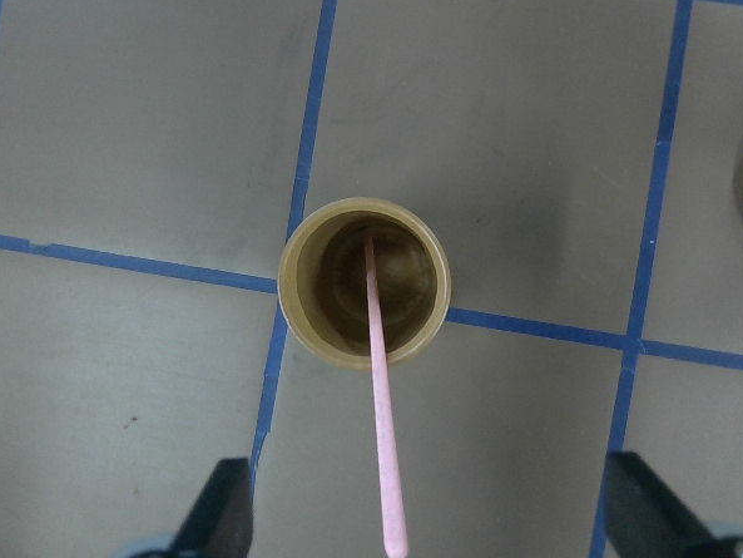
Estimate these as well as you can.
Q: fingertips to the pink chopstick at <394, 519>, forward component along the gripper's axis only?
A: 37 millimetres
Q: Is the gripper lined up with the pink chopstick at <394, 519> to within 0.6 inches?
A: no
